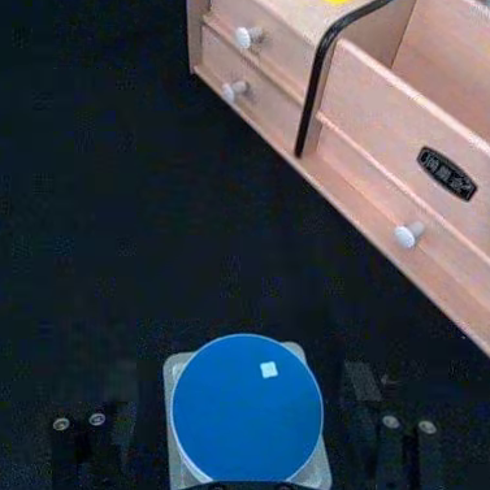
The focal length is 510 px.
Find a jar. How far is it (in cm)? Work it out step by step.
Location: (247, 407)
Endpoints: (165, 419), (324, 410)
Size in pixels = sqrt((324 - 165)^2 + (419 - 410)^2) = 159 px
Actual size: about 5.6 cm
Distance = focal length * actual size / size in pixels = 510 * 5.6 / 159 = 18.0 cm
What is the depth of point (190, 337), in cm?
24.9
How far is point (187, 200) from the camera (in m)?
0.298
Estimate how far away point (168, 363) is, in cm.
21.5
